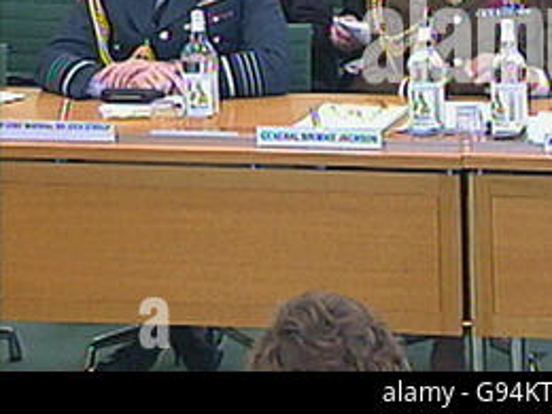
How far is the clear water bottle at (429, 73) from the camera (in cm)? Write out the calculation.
Endpoints: (426, 24), (426, 135)
True size: about 24.5 cm
Size in pixels = 135 - 24 = 111 px
Focal length: about 3800 px
Distance = focal length * true size / size in pixels = 3800 * 24.5 / 111 = 838.7 cm
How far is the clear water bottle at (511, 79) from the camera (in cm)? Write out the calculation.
Endpoints: (509, 18), (508, 139)
True size: about 26.4 cm
Size in pixels = sqrt((509 - 508)^2 + (139 - 18)^2) = 121 px
Distance = focal length * true size / size in pixels = 3800 * 26.4 / 121 = 829.1 cm
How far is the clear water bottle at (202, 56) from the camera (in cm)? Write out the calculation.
Endpoints: (198, 8), (201, 118)
True size: about 25.6 cm
Size in pixels = sqrt((201 - 198)^2 + (118 - 8)^2) = 110 px
Distance = focal length * true size / size in pixels = 3800 * 25.6 / 110 = 884.4 cm
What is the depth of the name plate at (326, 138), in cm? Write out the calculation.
Endpoints: (255, 136), (384, 140)
True size: about 27.7 cm
Size in pixels = sqrt((384 - 255)^2 + (140 - 136)^2) = 129 px
Distance = focal length * true size / size in pixels = 3800 * 27.7 / 129 = 816.0 cm
